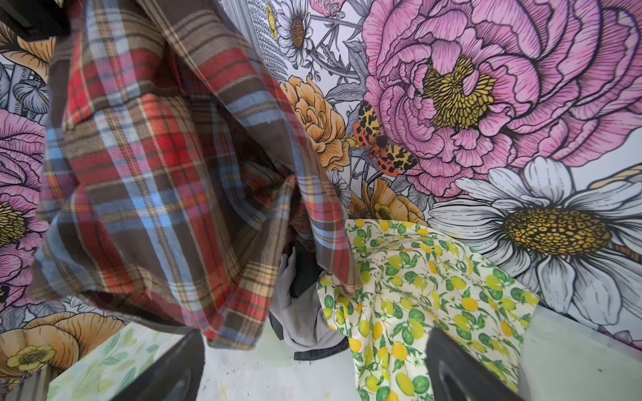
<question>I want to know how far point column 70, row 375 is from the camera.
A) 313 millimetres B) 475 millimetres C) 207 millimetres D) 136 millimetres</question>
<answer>B</answer>
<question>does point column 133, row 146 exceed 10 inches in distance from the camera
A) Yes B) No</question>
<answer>B</answer>
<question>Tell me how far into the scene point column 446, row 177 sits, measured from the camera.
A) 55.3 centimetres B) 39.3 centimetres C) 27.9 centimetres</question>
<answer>B</answer>
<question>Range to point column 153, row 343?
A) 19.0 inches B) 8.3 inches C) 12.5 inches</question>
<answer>A</answer>
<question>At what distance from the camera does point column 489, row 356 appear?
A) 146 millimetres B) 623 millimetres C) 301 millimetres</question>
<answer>C</answer>
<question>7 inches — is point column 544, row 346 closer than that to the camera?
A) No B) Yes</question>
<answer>A</answer>
